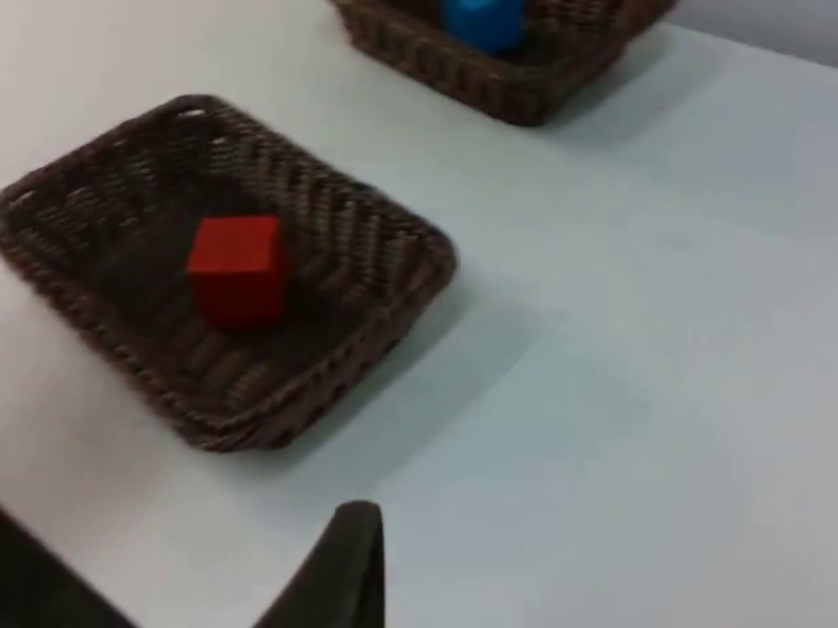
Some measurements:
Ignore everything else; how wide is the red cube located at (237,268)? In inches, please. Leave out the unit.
2.2
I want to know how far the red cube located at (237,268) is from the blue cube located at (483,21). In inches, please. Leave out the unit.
13.2
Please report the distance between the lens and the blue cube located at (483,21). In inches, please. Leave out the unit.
26.3
